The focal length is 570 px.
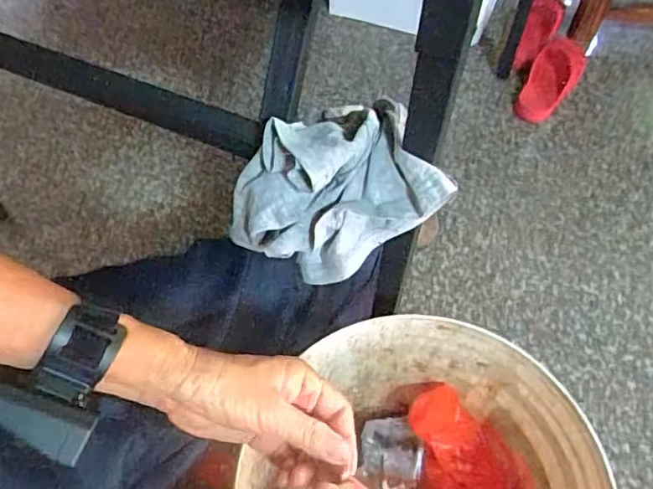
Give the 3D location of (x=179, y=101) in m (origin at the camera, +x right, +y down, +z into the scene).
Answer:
(-0.128, -0.125, 0.497)

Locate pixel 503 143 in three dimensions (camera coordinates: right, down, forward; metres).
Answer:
(0.321, -0.184, 1.035)

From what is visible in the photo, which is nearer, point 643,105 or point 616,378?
point 616,378

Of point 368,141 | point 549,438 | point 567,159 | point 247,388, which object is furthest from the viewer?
point 567,159

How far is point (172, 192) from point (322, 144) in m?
0.668

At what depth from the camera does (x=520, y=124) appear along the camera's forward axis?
3.472ft

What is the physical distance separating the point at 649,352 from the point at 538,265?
0.651ft

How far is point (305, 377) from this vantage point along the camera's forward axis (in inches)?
15.05

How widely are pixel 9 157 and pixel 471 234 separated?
0.850 metres

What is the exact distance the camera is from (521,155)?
3.378ft

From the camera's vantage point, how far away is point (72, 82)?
53.9cm

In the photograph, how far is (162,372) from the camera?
34.9cm

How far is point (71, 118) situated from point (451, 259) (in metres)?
0.772

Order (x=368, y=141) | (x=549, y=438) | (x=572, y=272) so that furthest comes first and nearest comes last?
(x=572, y=272) > (x=549, y=438) > (x=368, y=141)

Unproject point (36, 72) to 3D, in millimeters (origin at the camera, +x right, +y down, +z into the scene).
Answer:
(-280, -166, 551)

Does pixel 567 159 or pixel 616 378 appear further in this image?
pixel 567 159

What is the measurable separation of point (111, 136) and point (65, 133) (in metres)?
0.088

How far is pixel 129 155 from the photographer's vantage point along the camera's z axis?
107.0cm

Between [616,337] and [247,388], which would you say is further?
[616,337]

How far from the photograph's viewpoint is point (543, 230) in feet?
3.099

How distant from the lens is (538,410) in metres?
0.518

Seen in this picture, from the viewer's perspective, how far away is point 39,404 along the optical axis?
327mm

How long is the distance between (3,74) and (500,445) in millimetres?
1127
